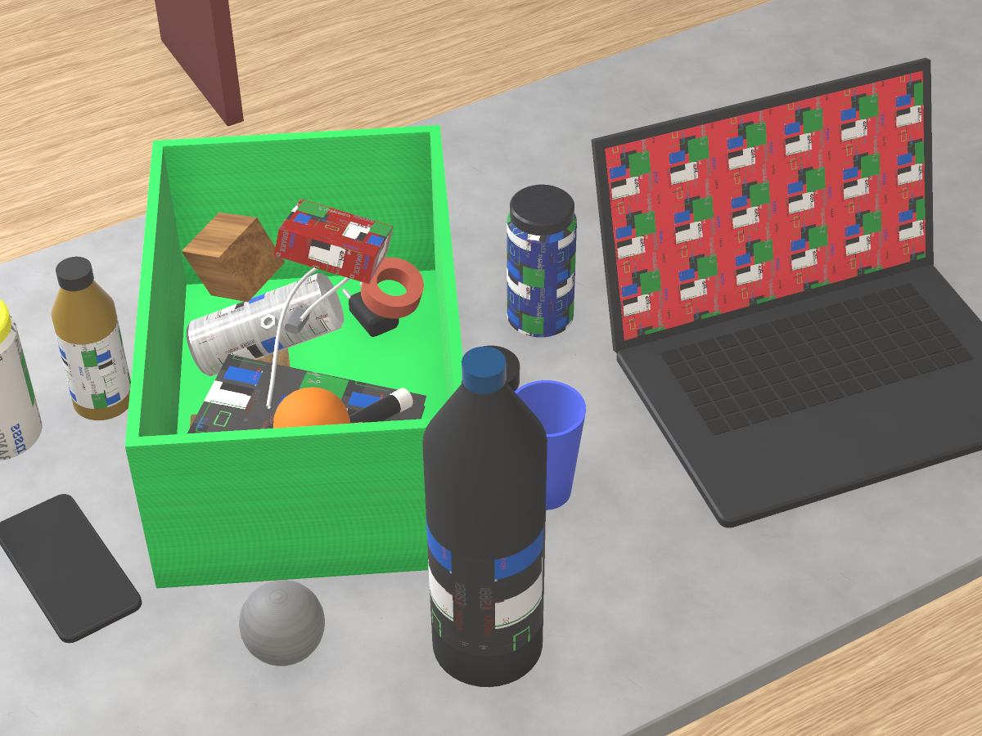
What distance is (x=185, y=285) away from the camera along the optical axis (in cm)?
170.9

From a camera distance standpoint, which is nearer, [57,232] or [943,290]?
[943,290]

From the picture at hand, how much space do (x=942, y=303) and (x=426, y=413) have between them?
1.645ft

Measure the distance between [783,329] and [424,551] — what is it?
1.400 feet

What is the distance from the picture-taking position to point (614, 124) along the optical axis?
1.90 meters

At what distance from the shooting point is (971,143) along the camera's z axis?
1874 millimetres

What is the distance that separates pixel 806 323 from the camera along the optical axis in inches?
65.31

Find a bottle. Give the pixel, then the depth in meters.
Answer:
(90, 343), 1.528 meters

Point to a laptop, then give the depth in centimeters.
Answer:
[790,292], 167.5 centimeters

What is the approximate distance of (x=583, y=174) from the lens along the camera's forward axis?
1.84 m

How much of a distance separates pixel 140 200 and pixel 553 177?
121.3 centimetres

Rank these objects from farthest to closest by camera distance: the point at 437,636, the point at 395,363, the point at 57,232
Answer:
the point at 57,232 → the point at 395,363 → the point at 437,636

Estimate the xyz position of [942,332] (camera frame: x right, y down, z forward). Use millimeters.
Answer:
(418, -33, 1649)

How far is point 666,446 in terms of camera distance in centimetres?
156.6

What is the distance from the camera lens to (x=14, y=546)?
1.48 metres

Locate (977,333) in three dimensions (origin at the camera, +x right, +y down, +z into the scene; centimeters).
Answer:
(45.1, -3.2, 164.9)

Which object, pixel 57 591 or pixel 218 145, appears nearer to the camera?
pixel 57 591

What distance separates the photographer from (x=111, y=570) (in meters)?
1.46

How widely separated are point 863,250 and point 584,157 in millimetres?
329
